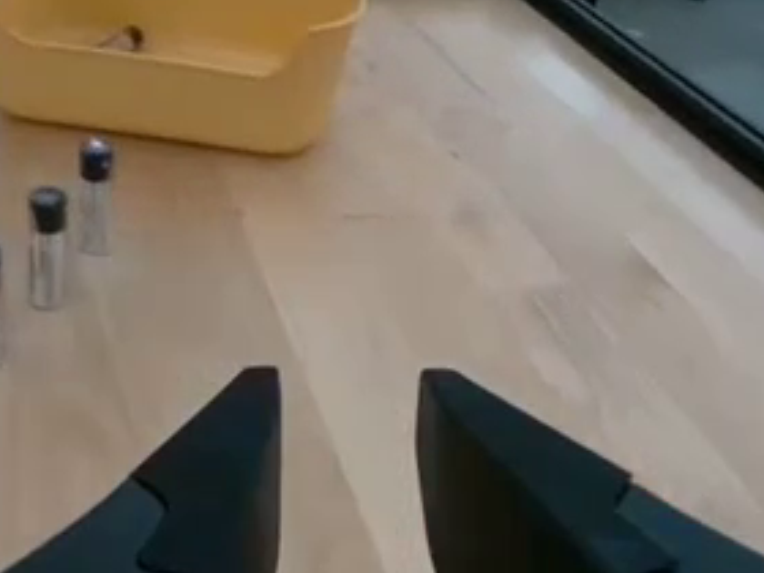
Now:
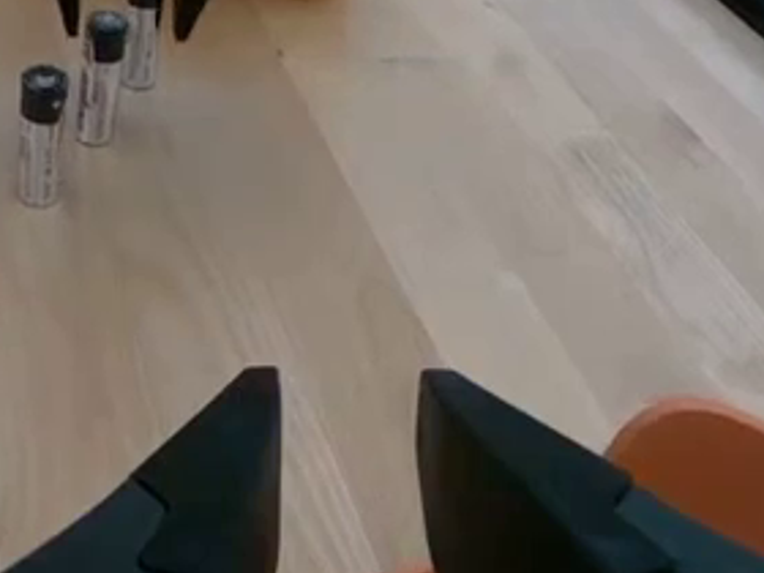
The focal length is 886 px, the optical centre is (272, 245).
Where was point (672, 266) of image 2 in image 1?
[620, 411]
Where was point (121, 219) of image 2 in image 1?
[60, 380]
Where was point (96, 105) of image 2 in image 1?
[44, 272]
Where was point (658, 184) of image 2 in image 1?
[614, 327]
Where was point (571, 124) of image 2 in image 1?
[527, 270]
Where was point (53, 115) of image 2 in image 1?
out of view
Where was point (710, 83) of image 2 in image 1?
[681, 222]
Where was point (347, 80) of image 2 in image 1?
[303, 237]
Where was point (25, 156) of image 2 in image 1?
out of view
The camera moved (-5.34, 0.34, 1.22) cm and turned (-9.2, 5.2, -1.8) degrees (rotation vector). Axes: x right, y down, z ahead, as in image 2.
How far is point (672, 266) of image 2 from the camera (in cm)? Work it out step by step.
In image 1: (620, 411)
Lens distortion: small
With the camera's turn undone = (620, 411) rotated by (9.2, -5.2, 1.8) degrees = (522, 273)
Parallax in x = 522 − 672 = -150 px
Pixels from centre = 522 − 272 = 250 px
Depth = (focal length × move right − pixels from centre × move ahead) / parallax = (886 × (-5.34) − 250 × 1.22) / (-150) = (-4731.24 − 305) / (-150) = -5036.24 / (-150) = 33.6 cm
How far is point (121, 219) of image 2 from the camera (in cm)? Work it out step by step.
In image 1: (60, 380)
Lens distortion: small
With the camera's turn undone = (60, 380) rotated by (9.2, -5.2, 1.8) degrees = (-26, 230)
Parallax in x = -26 − 121 = -147 px
Pixels from centre = -26 − 272 = -298 px
Depth = (focal length × move right − pixels from centre × move ahead) / parallax = (886 × (-5.34) − (-298) × 1.22) / (-147) = (-4731.24 − (-363.56)) / (-147) = -4367.68 / (-147) = 29.7 cm
